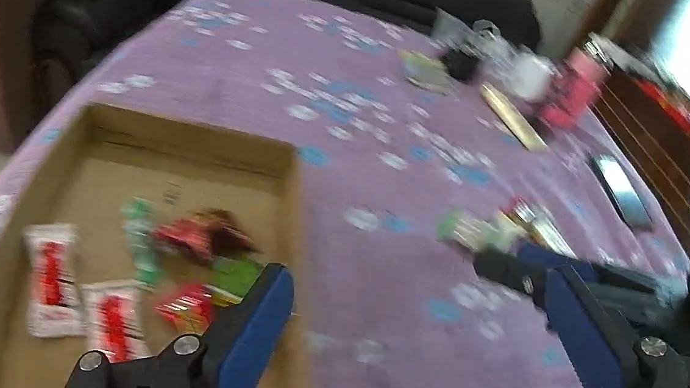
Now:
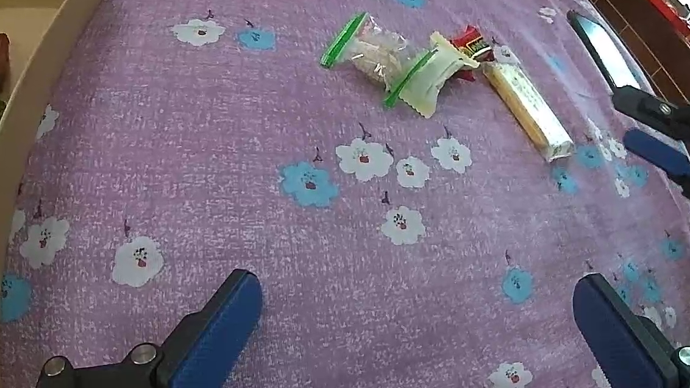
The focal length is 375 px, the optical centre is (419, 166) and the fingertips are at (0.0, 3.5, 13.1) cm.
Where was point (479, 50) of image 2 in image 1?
[525, 217]
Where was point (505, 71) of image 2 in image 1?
[542, 228]
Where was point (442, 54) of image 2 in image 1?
[504, 227]
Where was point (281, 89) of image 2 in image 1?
[420, 257]
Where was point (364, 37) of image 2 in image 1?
[458, 220]
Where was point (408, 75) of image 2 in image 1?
[488, 246]
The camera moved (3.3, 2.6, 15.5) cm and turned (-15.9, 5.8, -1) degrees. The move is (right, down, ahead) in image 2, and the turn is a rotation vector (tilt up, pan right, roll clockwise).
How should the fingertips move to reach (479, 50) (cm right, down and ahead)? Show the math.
Same point in image 1: (525, 217)
Lens distortion: too large to triangulate
Estimated depth: about 24.7 cm
Right of the camera: about 4.1 cm
Down from the camera: about -7.9 cm
Offset = (right, down, depth) - fingertips = (4.1, -7.9, 24.7) - (0.0, 3.5, 13.1) = (4.1, -11.4, 11.6) cm
Between the fingers? no
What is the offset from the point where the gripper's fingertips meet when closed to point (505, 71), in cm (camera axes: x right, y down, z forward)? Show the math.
Same point in image 1: (542, 228)
Lens distortion: too large to triangulate
Estimated depth: about 25.7 cm
Right of the camera: about 6.2 cm
Down from the camera: about -6.8 cm
Offset = (right, down, depth) - fingertips = (6.2, -6.8, 25.7) - (0.0, 3.5, 13.1) = (6.2, -10.3, 12.6) cm
Between the fingers? no
